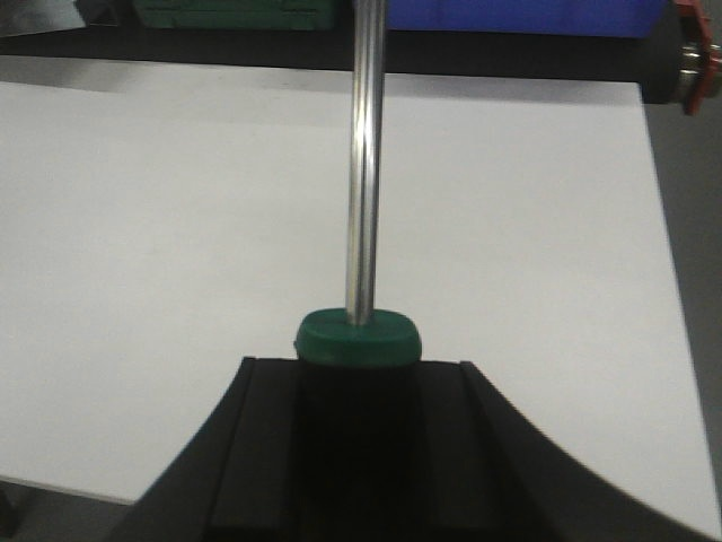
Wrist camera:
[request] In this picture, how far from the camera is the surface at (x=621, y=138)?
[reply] Around 75.0 centimetres.
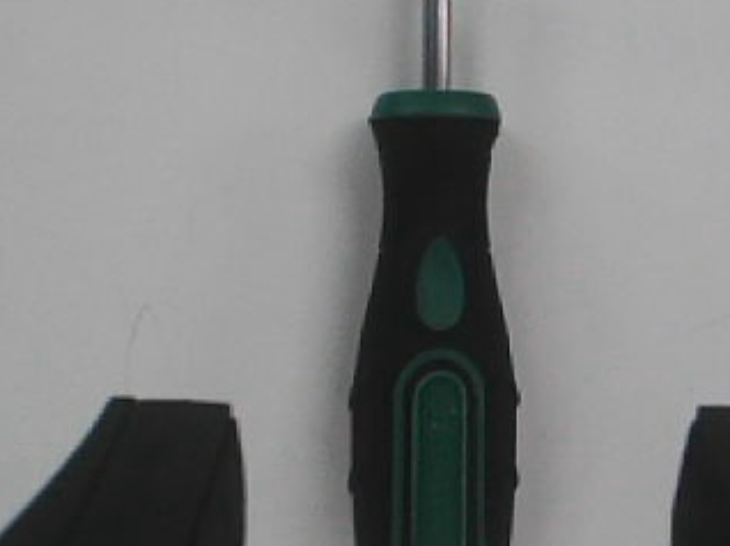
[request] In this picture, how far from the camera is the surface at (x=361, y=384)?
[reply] Around 21.8 centimetres.
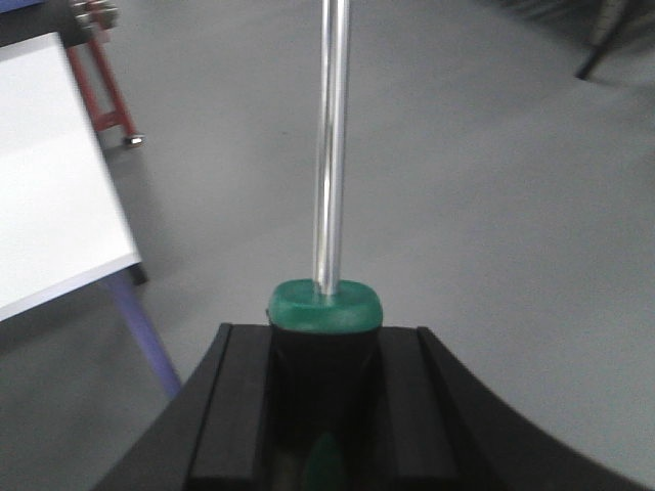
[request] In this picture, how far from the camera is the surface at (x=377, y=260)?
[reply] Around 156.3 centimetres.
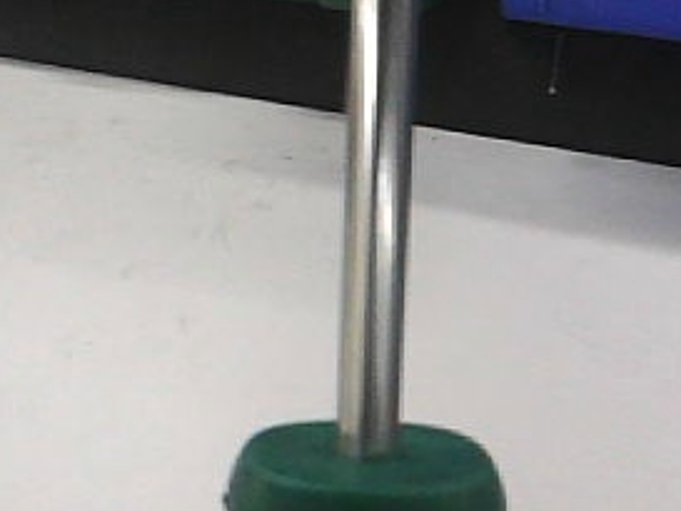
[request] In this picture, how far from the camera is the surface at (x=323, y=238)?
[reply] Around 67.3 centimetres.
